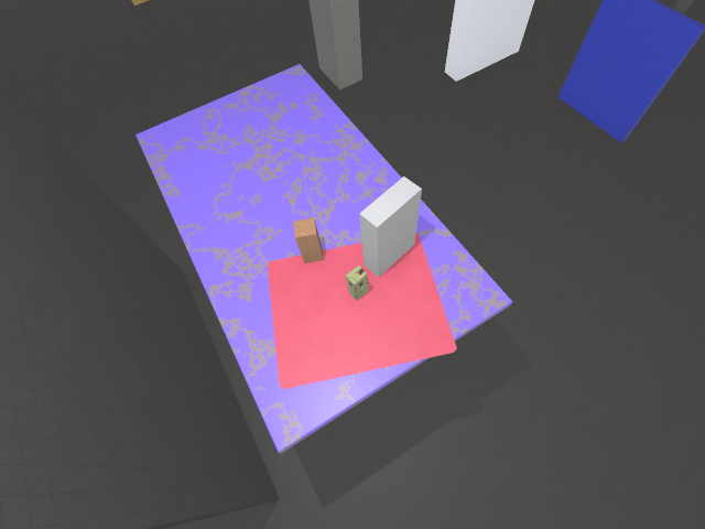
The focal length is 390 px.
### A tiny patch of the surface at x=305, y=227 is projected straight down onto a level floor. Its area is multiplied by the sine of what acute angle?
90 deg

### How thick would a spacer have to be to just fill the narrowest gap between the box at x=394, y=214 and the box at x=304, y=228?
10.1 cm

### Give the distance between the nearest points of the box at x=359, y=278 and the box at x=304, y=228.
10.8 cm

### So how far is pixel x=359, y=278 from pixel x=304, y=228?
16.7 cm

